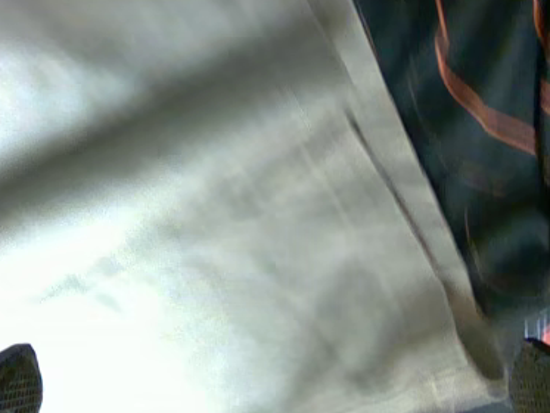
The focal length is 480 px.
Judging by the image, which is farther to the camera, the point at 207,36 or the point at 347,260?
the point at 347,260

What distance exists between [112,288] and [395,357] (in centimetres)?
11.7

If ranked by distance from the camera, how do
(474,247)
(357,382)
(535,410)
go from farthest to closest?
(357,382) > (474,247) > (535,410)

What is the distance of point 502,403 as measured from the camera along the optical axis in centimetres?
20.8

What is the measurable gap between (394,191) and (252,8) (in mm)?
81

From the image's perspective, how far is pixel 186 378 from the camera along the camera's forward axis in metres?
0.208

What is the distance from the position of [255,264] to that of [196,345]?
4.6 centimetres

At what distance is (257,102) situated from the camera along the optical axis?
167 mm

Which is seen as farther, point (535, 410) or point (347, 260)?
point (347, 260)

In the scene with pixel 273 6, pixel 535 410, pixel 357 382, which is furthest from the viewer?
pixel 357 382

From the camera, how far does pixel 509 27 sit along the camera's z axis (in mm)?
161

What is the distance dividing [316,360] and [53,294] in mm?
109

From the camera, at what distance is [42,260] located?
0.580ft

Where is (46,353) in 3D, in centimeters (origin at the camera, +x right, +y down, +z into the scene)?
(-9.2, 5.9, 19.2)

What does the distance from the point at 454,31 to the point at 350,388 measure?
0.146m

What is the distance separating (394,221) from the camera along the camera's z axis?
18.1 centimetres

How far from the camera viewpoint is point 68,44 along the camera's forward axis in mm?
151

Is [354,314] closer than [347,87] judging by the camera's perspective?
No

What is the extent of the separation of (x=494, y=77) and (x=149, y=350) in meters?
0.170

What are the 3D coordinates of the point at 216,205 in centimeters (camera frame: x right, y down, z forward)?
(-2.2, 0.0, 18.0)

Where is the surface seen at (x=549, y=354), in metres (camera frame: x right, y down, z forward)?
(0.049, 0.026, 0.084)

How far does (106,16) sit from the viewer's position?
15.0 centimetres

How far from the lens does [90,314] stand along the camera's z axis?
0.189 meters
